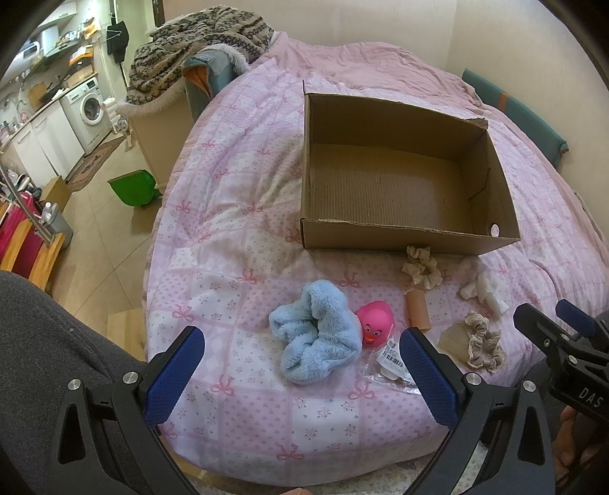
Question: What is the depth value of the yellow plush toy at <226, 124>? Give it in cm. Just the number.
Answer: yellow plush toy not found

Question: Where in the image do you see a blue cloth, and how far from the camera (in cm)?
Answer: <319, 331>, 20.0 cm

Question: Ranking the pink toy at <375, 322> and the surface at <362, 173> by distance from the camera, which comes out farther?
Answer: surface at <362, 173>

